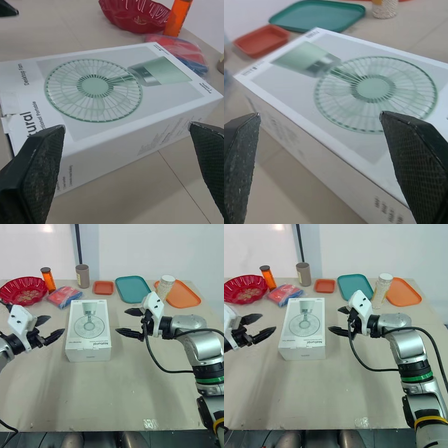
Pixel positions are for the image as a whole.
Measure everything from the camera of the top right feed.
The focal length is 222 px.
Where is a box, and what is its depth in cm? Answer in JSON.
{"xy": [365, 106], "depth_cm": 18.8}
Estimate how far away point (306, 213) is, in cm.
22.2
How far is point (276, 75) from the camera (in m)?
0.245
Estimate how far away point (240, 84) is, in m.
0.253
